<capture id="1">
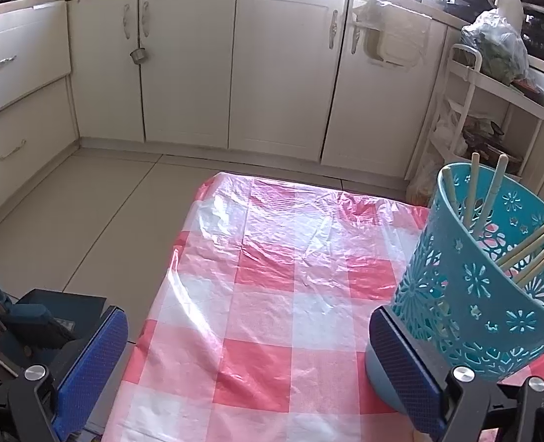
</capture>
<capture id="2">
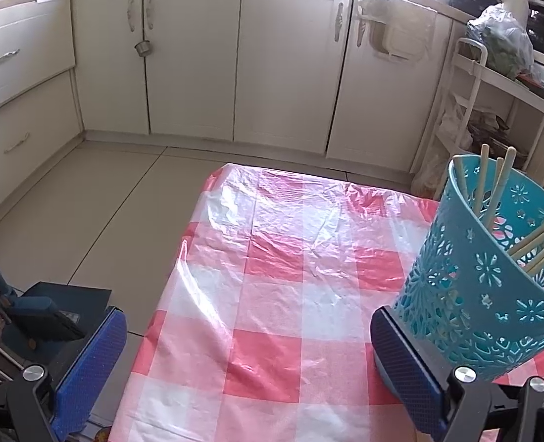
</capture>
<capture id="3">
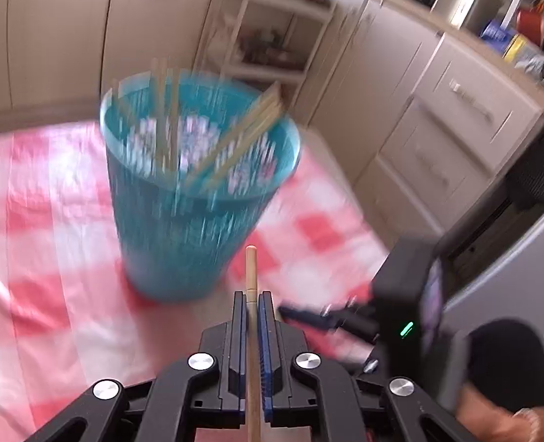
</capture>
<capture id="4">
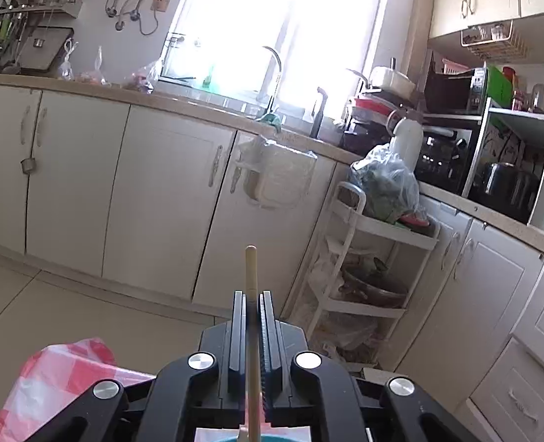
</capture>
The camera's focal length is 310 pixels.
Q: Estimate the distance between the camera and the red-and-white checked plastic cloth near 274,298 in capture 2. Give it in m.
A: 0.256
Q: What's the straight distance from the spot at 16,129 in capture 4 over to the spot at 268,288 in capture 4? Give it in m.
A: 1.155
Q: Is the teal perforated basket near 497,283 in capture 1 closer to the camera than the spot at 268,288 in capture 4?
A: Yes.
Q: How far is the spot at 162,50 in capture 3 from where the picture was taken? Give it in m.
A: 0.959
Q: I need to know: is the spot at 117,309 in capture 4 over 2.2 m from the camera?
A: No.
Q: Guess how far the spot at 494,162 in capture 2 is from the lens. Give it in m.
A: 0.175
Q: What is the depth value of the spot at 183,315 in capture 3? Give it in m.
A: 0.251
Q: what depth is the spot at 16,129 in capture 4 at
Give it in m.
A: 0.785
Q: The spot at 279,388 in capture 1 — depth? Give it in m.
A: 0.200
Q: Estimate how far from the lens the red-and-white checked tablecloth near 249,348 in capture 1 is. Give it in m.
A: 0.222
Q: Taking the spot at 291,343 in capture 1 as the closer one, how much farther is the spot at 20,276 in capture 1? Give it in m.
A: 0.443
